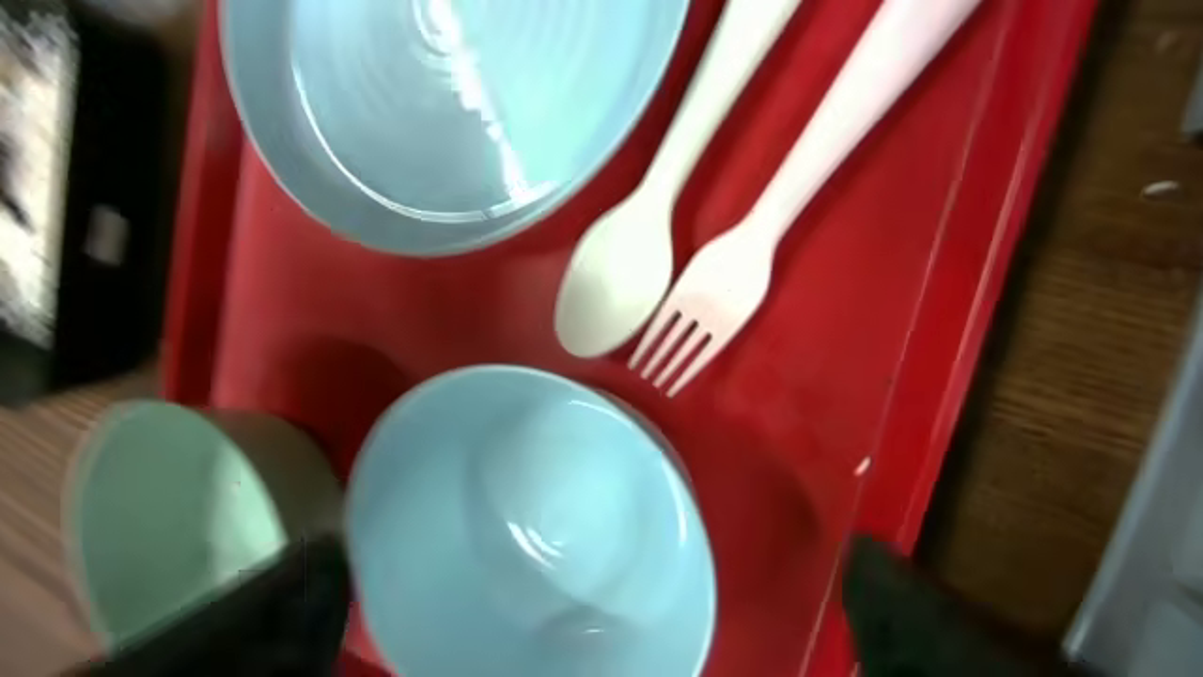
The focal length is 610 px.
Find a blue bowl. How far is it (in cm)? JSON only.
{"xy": [536, 527], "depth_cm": 22.4}
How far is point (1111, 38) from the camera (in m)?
0.160
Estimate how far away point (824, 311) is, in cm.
18.7
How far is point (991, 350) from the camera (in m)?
0.174
